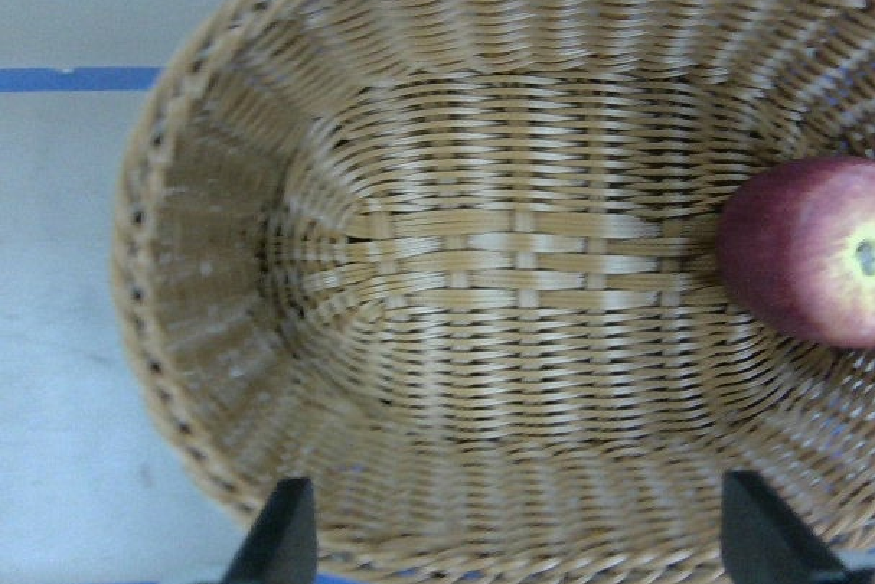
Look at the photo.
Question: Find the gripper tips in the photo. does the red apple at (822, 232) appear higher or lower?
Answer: The red apple at (822, 232) is higher in the photo.

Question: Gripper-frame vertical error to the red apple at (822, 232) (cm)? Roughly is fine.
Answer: The gripper's vertical error to the red apple at (822, 232), expressed in its own frame, is 5 centimeters up.

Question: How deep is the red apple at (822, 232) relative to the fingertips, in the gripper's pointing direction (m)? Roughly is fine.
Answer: To be level with the red apple at (822, 232), the gripper must still advance 0.09 meters.

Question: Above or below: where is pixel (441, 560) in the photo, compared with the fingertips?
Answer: In the photo, pixel (441, 560) is below the fingertips.

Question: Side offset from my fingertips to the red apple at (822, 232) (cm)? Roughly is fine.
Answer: With respect to the gripper tips, the lateral displacement of the red apple at (822, 232) is 12 centimeters to the right.

